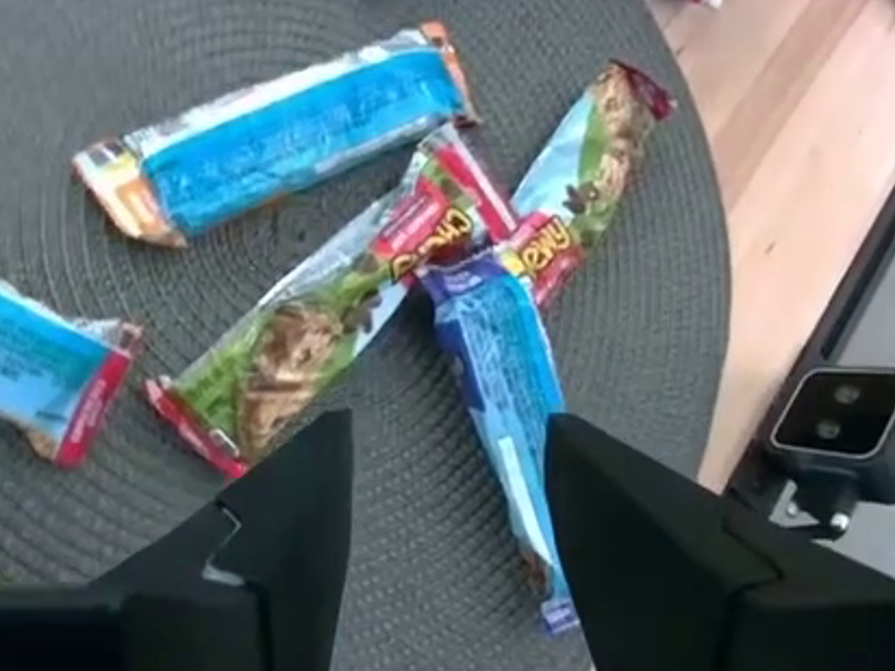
Q1. Does the red-and-green bar at pixel (x=339, y=300) appear on the left or right relative to the tool tip?
A1. Left

Q2. Does the light blue bar at pixel (x=500, y=387) appear on the left or right relative to the tool tip?
A2. Right

Q3. Estimate how far from the lens the red-and-green bar at pixel (x=339, y=300) is. Use millimeters.
A3. Roughly 214 millimetres

